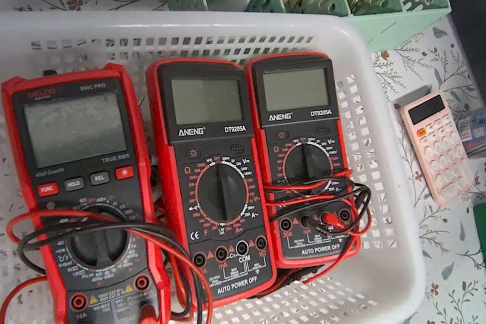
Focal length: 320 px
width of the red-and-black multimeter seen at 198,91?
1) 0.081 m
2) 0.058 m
1
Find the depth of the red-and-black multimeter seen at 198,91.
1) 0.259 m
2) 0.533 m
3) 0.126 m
1
